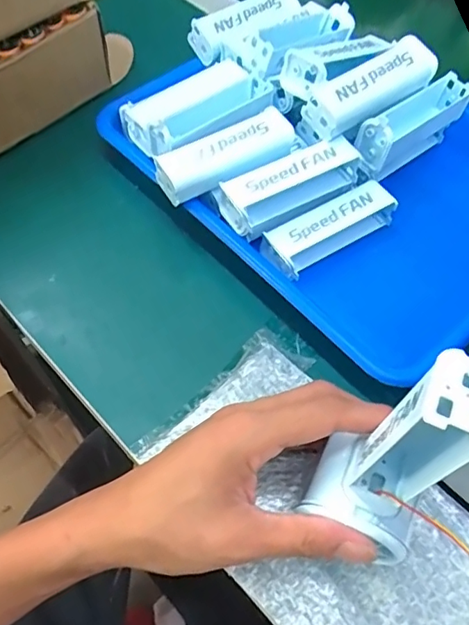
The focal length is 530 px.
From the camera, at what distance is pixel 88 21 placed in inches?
17.28

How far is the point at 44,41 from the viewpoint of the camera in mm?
419

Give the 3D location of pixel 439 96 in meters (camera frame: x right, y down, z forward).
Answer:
(0.160, -0.168, 0.430)

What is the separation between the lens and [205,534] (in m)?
0.246

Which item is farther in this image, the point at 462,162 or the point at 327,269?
the point at 462,162

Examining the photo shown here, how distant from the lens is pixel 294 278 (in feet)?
1.256

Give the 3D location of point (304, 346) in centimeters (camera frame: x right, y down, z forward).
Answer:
(4.8, 2.3, 36.6)

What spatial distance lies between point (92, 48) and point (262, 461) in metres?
0.379

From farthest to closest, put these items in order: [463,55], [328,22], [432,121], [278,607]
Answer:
1. [463,55]
2. [328,22]
3. [432,121]
4. [278,607]

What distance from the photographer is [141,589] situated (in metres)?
0.910

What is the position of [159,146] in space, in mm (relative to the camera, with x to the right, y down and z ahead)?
(-54, -119, 389)

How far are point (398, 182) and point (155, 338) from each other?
23.4 centimetres

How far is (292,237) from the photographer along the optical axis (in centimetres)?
38.1

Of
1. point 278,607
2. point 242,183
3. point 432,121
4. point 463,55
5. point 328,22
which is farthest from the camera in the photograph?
point 463,55

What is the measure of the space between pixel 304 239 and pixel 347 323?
0.248 ft

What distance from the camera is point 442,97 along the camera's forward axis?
1.415 feet

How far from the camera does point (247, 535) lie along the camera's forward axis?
24.8 centimetres

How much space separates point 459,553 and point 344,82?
311 millimetres

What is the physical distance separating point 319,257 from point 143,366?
0.496ft

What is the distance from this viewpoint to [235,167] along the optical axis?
1.281 ft

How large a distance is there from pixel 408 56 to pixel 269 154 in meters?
0.121

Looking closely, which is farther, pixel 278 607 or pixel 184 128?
pixel 184 128
